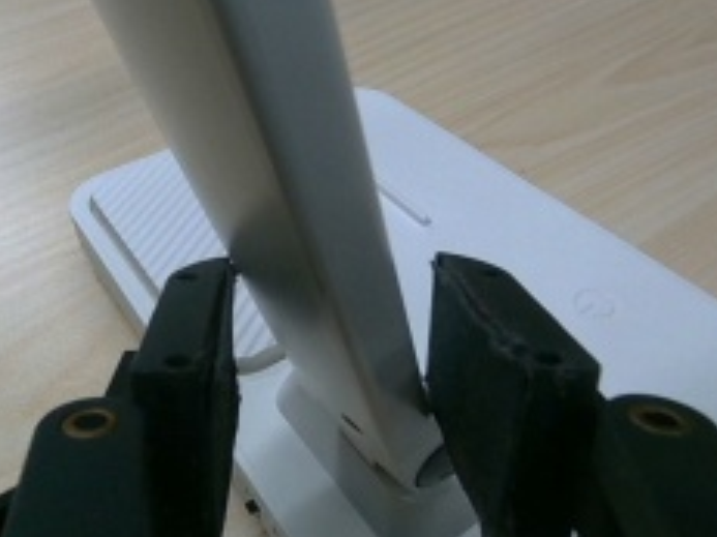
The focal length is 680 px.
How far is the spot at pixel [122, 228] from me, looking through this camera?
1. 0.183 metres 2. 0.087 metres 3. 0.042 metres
1. 0.183 metres
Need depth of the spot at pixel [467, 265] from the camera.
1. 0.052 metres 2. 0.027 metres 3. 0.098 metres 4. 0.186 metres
3. 0.098 metres
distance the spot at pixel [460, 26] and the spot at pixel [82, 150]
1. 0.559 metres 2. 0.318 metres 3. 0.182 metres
3. 0.182 metres
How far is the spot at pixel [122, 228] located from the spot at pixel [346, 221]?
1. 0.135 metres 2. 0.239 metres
1. 0.135 metres
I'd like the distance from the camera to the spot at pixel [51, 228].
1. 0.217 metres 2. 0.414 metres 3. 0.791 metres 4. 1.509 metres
1. 0.217 metres
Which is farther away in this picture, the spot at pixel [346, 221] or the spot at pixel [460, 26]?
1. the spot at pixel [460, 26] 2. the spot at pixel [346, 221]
1. the spot at pixel [460, 26]
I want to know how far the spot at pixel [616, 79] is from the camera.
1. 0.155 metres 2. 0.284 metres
2. 0.284 metres
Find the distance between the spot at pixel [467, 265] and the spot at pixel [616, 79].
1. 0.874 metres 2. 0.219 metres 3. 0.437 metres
2. 0.219 metres
